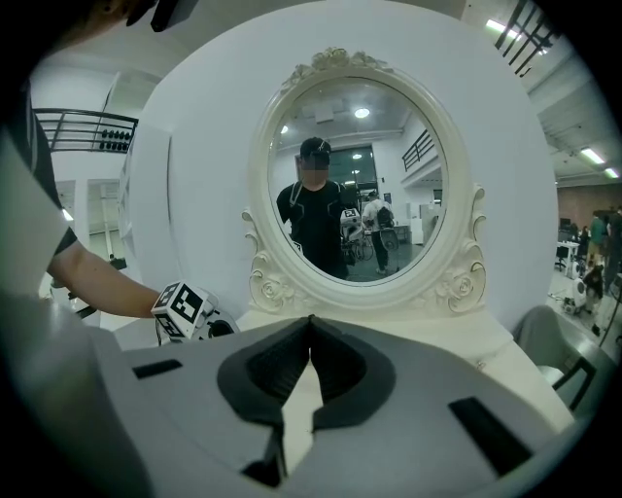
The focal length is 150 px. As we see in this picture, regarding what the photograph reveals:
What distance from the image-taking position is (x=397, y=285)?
309 mm

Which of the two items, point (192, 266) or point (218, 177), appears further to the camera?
point (192, 266)

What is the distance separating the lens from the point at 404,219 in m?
0.326

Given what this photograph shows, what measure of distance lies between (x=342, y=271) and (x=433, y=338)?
0.276m

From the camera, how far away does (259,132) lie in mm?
329

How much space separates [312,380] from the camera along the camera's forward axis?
10.85 inches

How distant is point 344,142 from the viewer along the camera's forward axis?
0.333 meters

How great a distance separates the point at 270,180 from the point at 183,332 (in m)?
0.386

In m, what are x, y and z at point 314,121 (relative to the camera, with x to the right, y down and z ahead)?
(0.011, -0.351, 0.335)

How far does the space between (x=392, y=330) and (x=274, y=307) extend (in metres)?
0.332

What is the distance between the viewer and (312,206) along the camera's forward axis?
0.374 meters

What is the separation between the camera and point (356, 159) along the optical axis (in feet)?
1.099

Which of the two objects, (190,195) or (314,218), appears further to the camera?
(190,195)

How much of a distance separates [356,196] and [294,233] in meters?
0.185

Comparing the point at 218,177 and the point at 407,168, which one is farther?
the point at 218,177

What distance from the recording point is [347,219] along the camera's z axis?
0.366 metres

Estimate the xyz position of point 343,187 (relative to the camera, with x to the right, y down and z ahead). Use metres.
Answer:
(0.085, -0.154, 0.355)

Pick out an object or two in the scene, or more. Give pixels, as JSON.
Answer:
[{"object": "oval mirror", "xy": [355, 175]}]
